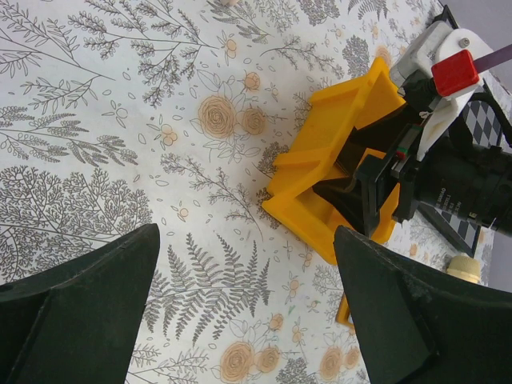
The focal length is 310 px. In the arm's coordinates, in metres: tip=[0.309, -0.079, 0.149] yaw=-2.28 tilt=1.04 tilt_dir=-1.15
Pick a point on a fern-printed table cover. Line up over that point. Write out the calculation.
Fern-printed table cover: at (148, 111)
Spot straight below the gripper: (152, 218)
Error right in the picture ≈ -0.005 m
Error up in the picture ≈ 0.087 m
Picture right, in the arm's axes = (cos(yaw), sin(yaw)) = (cos(-2.28), sin(-2.28)) = (-0.651, -0.759)
Picture up, in the arm's axes = (-sin(yaw), cos(yaw)) = (0.759, -0.651)
Move = error right × picture right + error up × picture up = -0.005 × (-0.651, -0.759) + 0.087 × (0.759, -0.651) = (0.069, -0.053) m
New position = tip + move = (0.309, -0.079) + (0.069, -0.053) = (0.378, -0.132) m
Length of the move = √(0.069² + (-0.053)²) = 0.087 m
Lined up before moving (within 0.02 m)? 0.087 ≥ 0.02, so no
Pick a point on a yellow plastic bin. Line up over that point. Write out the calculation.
Yellow plastic bin: at (356, 103)
Spot straight below the gripper: (152, 218)
Error right in the picture ≈ 0.158 m
Error up in the picture ≈ 0.104 m
Picture right, in the arm's axes = (cos(yaw), sin(yaw)) = (cos(-2.28), sin(-2.28)) = (-0.651, -0.759)
Picture up, in the arm's axes = (-sin(yaw), cos(yaw)) = (0.759, -0.651)
Move = error right × picture right + error up × picture up = 0.158 × (-0.651, -0.759) + 0.104 × (0.759, -0.651) = (-0.024, -0.188) m
New position = tip + move = (0.309, -0.079) + (-0.024, -0.188) = (0.285, -0.267) m
Length of the move = √((-0.024)² + (-0.188)²) = 0.190 m
Lined up before moving (within 0.02 m)? 0.190 ≥ 0.02, so no
